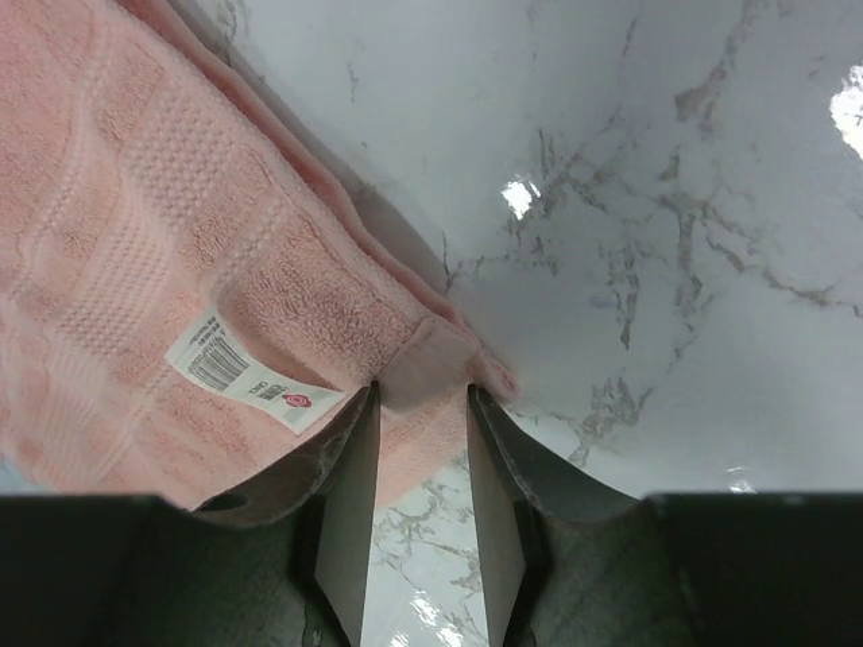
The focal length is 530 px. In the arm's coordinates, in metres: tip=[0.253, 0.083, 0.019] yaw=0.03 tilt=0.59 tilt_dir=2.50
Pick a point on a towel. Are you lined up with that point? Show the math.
Towel: pixel (163, 201)
Where the gripper would land: (428, 391)
Error right in the picture ≈ -0.083 m
Error up in the picture ≈ 0.047 m
Picture right, in the arm's axes = (cos(yaw), sin(yaw)) = (cos(0.03), sin(0.03)) = (1.000, 0.030)
Picture up, in the arm's axes = (-sin(yaw), cos(yaw)) = (-0.030, 1.000)
Move = error right × picture right + error up × picture up = -0.083 × (1.000, 0.030) + 0.047 × (-0.030, 1.000) = (-0.084, 0.045) m
Goal = tip + move = (0.253, 0.083) + (-0.084, 0.045) = (0.169, 0.128) m
Length of the move = √((-0.084)² + 0.045²) = 0.095 m
Lined up (within 0.02 m)? 0.095 ≥ 0.02, so no
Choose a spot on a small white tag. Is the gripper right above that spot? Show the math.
Small white tag: pixel (208, 356)
Where the gripper would land: (428, 391)
Error right in the picture ≈ -0.073 m
Error up in the picture ≈ -0.002 m
Picture right, in the arm's axes = (cos(yaw), sin(yaw)) = (cos(0.03), sin(0.03)) = (1.000, 0.030)
Picture up, in the arm's axes = (-sin(yaw), cos(yaw)) = (-0.030, 1.000)
Move = error right × picture right + error up × picture up = -0.073 × (1.000, 0.030) + (-0.002) × (-0.030, 1.000) = (-0.073, -0.004) m
Goal = tip + move = (0.253, 0.083) + (-0.073, -0.004) = (0.180, 0.079) m
Length of the move = √((-0.073)² + (-0.004)²) = 0.073 m
Lined up (within 0.02 m)? 0.073 ≥ 0.02, so no
